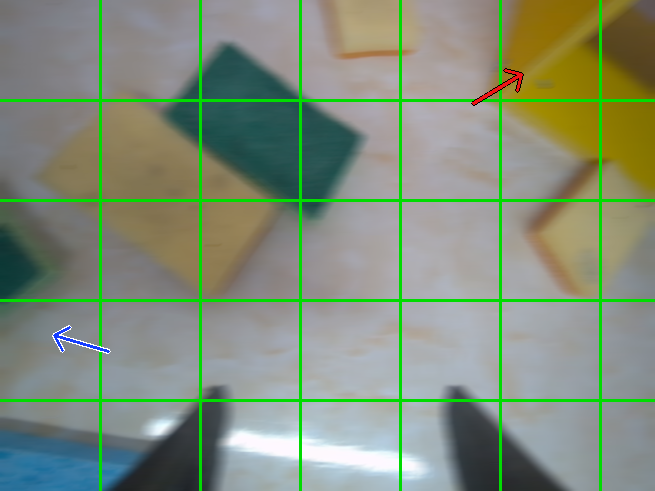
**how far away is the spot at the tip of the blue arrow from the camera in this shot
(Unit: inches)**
6.5in

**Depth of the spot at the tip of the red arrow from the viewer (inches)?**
9.0in

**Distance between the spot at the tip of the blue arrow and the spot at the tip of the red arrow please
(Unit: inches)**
14.9in

